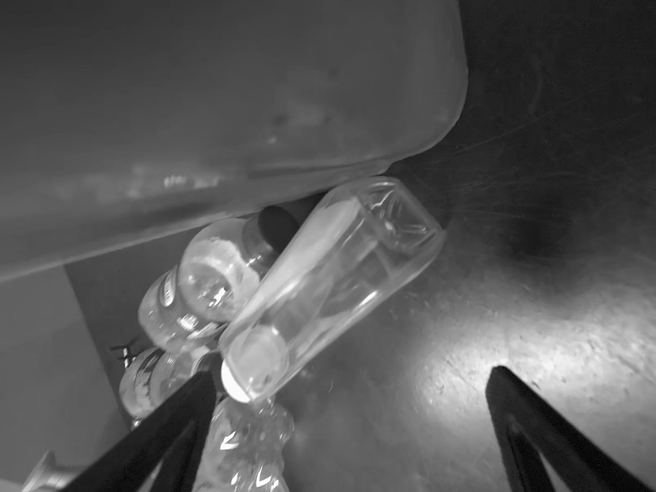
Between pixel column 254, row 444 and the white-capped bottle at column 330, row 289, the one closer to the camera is the white-capped bottle at column 330, row 289.
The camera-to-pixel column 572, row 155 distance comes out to 10cm.
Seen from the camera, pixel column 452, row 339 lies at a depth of 15cm.
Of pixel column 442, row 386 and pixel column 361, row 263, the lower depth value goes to pixel column 361, row 263.
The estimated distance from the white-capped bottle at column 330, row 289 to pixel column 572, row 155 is 11cm.
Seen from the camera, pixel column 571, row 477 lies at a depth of 7cm.
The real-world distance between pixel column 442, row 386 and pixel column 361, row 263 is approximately 10cm.
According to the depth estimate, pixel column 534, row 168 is 11cm from the camera.
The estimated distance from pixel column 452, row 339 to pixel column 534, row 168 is 9cm.
